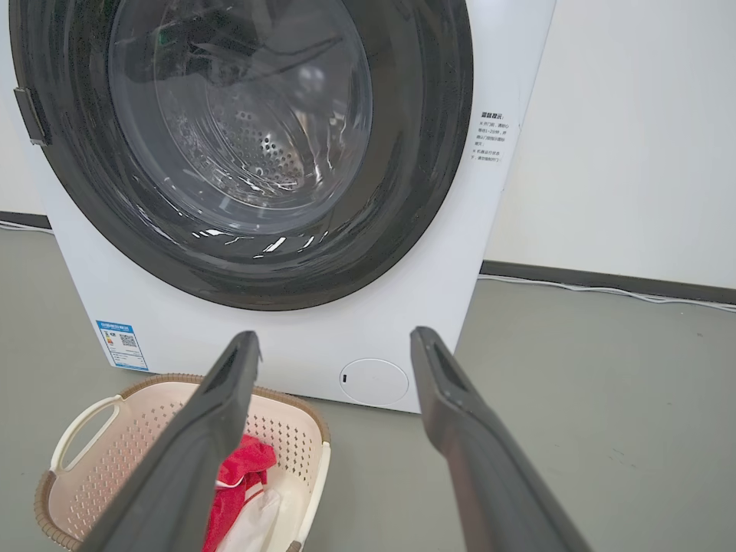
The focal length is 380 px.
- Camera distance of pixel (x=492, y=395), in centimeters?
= 73.0
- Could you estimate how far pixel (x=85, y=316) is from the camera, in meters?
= 0.804
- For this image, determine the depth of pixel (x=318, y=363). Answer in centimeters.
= 60.6
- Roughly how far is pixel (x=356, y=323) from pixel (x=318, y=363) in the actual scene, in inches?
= 4.4
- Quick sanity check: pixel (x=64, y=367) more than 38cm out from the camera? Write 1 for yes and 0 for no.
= 1
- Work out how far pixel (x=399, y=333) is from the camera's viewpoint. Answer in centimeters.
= 55.8
